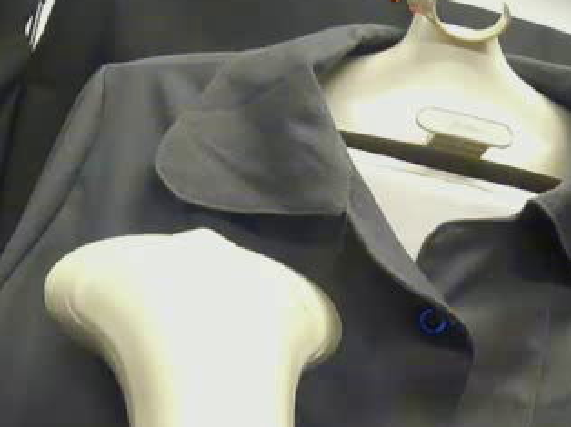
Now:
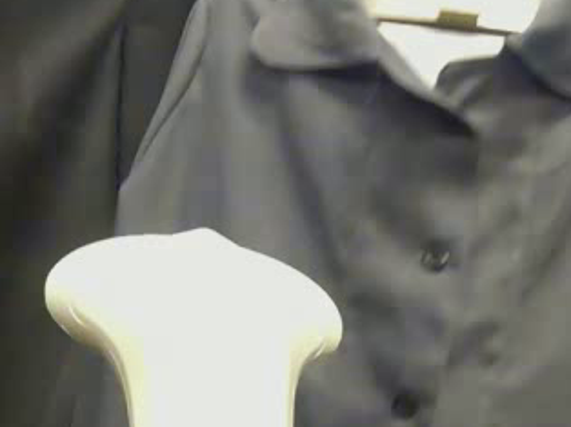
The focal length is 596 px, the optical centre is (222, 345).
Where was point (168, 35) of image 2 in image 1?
[57, 113]
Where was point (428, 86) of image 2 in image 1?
[407, 255]
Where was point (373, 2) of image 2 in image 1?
[342, 112]
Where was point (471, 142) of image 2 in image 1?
[461, 354]
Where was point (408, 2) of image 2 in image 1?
[388, 116]
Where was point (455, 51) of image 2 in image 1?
[451, 204]
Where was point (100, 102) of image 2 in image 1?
out of view
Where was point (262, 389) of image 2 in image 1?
moved
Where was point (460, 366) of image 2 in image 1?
out of view
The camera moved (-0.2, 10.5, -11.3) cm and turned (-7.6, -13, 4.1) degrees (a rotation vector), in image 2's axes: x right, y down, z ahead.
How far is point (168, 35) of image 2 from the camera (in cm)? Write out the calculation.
In image 1: (57, 113)
Lens distortion: too large to triangulate
Depth by eye ≈ 115.9 cm
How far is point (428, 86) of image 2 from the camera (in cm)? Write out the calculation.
In image 1: (407, 255)
Lens distortion: too large to triangulate
Depth by eye ≈ 31.6 cm
